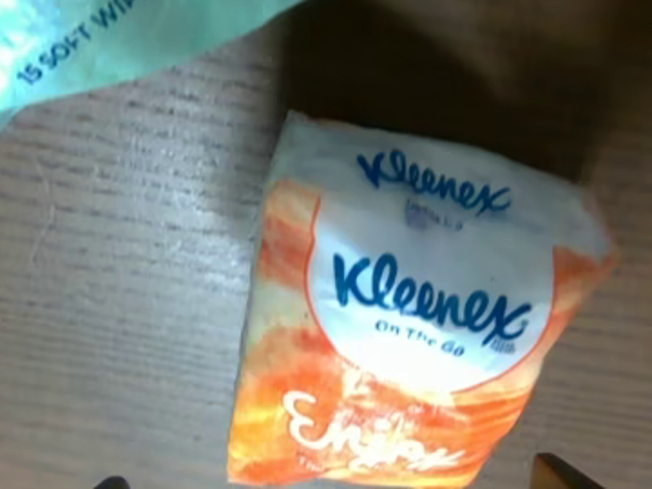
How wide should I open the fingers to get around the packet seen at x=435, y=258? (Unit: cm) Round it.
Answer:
5 centimetres
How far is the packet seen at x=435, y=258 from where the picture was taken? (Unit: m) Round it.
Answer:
I'd say 0.08 metres.
